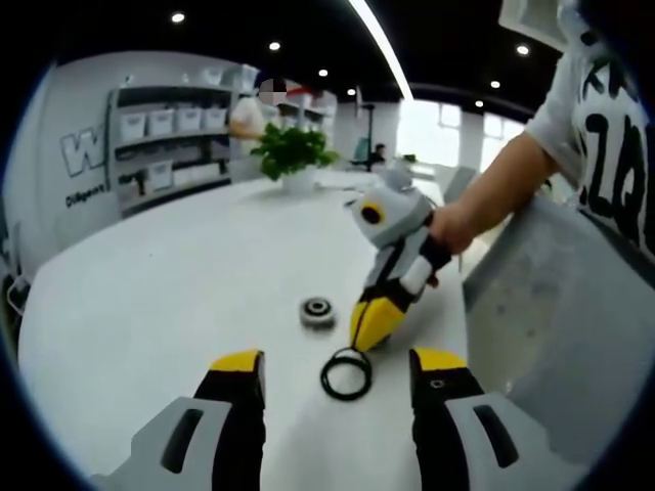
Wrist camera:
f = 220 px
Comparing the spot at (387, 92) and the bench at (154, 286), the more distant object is the spot at (387, 92).
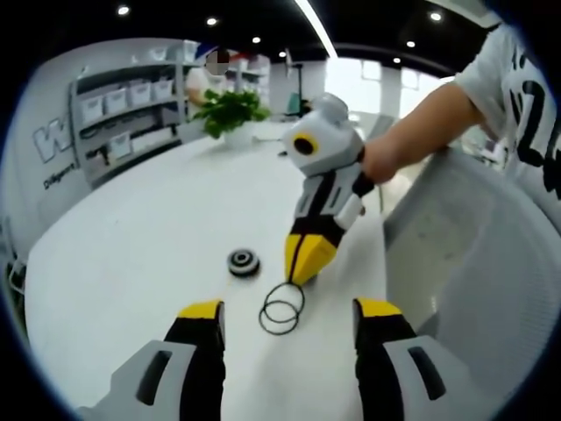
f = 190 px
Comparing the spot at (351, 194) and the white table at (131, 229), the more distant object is the white table at (131, 229).
